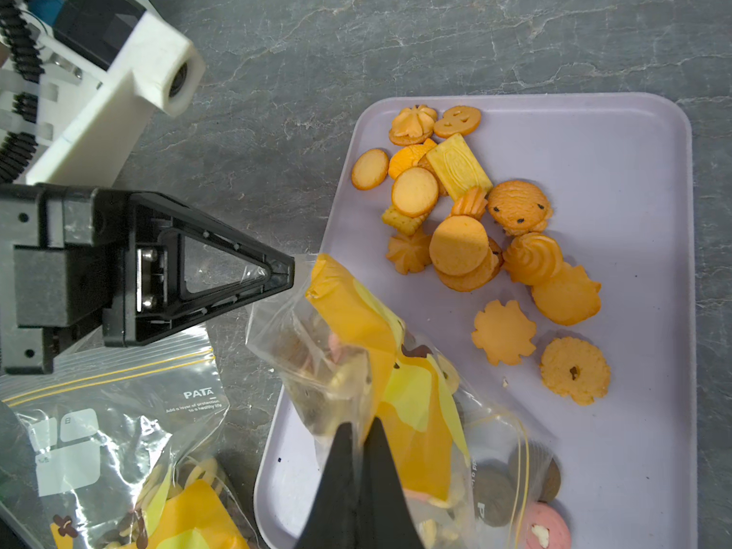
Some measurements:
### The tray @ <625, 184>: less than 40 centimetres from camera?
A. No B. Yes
B

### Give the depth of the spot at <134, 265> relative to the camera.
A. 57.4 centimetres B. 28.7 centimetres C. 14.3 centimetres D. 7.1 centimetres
C

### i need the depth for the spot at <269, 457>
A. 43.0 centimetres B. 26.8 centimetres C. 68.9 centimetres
B

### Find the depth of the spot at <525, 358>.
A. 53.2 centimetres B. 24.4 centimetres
B

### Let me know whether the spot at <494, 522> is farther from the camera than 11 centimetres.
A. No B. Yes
B

